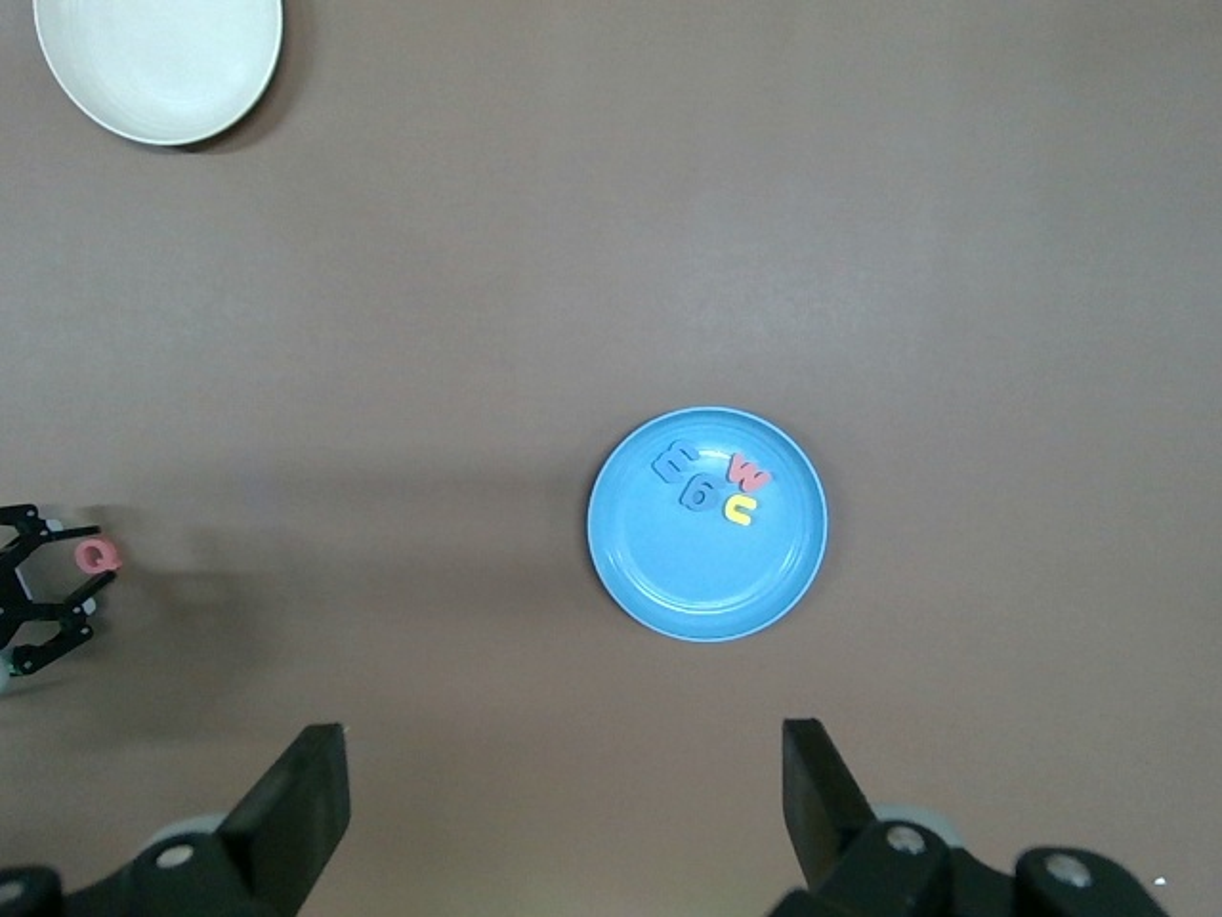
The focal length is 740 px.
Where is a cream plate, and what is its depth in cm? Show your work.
Position in the image: (163, 71)
Endpoints: (54, 72), (272, 72)
Span in pixels = 272 - 54 = 218 px
True span ≈ 17.4 cm
Depth = focal length * true span / span in pixels = 740 * 17.4 / 218 = 59.1 cm
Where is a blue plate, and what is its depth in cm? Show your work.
Position in the image: (707, 530)
Endpoints: (589, 524), (825, 524)
Span in pixels = 825 - 589 = 236 px
True span ≈ 19.6 cm
Depth = focal length * true span / span in pixels = 740 * 19.6 / 236 = 61.5 cm
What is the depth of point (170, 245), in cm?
62.6
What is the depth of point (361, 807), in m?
0.679
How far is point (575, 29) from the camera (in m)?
0.592
